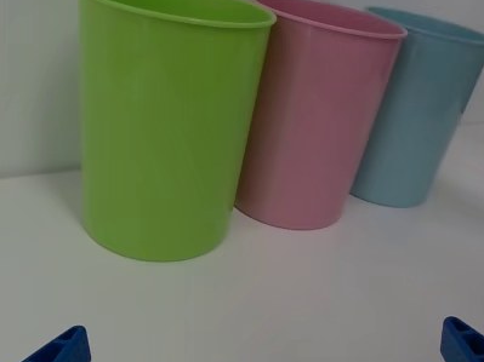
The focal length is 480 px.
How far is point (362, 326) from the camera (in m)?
0.410
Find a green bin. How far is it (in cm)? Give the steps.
Location: (163, 127)
Edges: (82, 105), (245, 141)
Span in the image = sqrt((245 - 82)**2 + (141 - 105)**2) = 167 px
Physical span ~ 13.6 cm
Depth = focal length * physical span / span in the image = 480 * 13.6 / 167 = 39.1 cm
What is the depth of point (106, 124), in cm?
36.1
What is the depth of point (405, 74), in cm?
52.5
